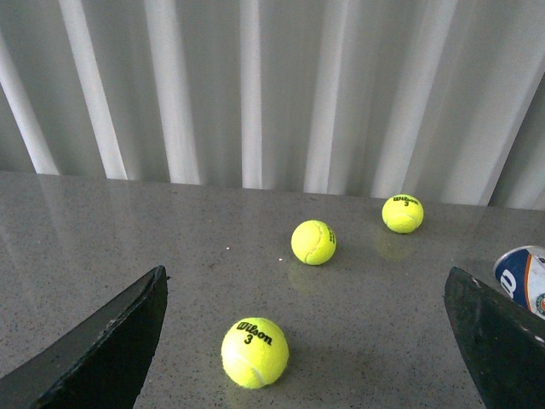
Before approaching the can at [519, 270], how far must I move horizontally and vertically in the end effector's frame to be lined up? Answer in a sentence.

The in-plane displacement from the gripper axis to the can at [519, 270] amounts to 30.4 centimeters right and 21.0 centimeters down.

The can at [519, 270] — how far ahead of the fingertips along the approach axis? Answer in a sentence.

The forward distance from the fingertips along the gripper's pointing direction to the can at [519, 270] is 25.2 centimeters.

